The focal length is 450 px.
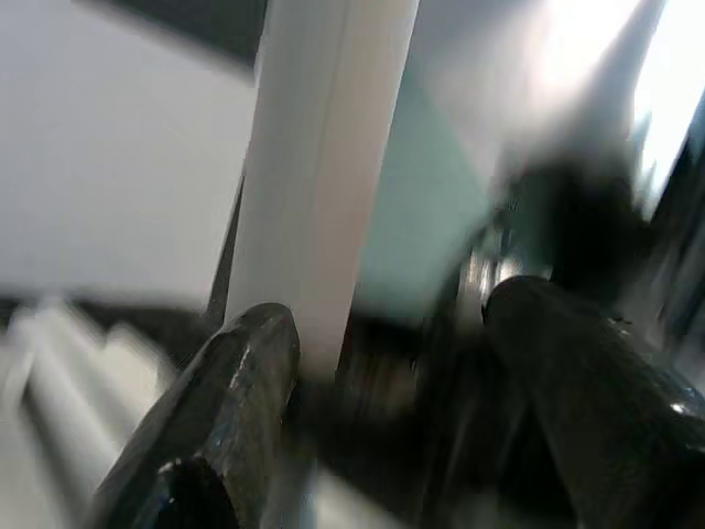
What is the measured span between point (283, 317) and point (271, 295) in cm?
1.6

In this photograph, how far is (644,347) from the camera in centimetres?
6.7

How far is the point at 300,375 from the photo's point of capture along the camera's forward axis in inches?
4.04

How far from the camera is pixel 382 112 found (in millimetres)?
92

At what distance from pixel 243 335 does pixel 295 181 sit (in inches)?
1.41

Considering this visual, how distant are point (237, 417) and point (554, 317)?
0.056 meters

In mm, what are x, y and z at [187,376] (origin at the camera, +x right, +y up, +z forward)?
(-25, -17, 67)

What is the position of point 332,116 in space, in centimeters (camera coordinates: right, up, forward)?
(-0.5, 3.1, 9.2)

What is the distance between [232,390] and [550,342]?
5.5 centimetres

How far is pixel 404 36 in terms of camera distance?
0.294ft

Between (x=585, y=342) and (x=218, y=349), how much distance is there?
0.059m

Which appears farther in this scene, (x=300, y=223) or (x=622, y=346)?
(x=300, y=223)

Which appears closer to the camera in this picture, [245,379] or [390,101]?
[245,379]

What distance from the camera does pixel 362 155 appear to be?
9.4 centimetres

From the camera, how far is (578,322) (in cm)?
7.6

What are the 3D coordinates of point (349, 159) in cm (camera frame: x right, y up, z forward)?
(-0.1, 2.2, 9.4)

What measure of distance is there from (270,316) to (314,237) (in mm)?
21

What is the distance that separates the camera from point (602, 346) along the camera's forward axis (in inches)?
2.72

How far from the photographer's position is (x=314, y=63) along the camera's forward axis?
0.091m

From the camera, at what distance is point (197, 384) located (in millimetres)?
65

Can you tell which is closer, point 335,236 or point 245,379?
point 245,379
